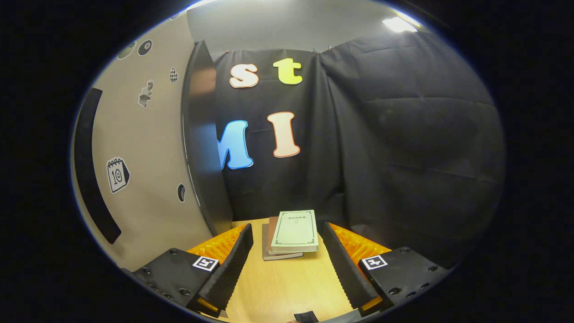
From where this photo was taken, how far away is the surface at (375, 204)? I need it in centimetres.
Looks like 66.4 centimetres.
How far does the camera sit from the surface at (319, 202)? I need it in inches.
Depth: 36.2 inches.
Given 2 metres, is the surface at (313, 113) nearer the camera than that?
yep
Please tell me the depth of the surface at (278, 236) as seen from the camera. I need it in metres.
Roughly 0.464 metres from the viewpoint.
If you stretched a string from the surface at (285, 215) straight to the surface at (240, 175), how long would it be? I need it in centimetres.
Estimated: 39.2 centimetres.
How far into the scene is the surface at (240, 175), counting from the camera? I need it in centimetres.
Around 81.5 centimetres.
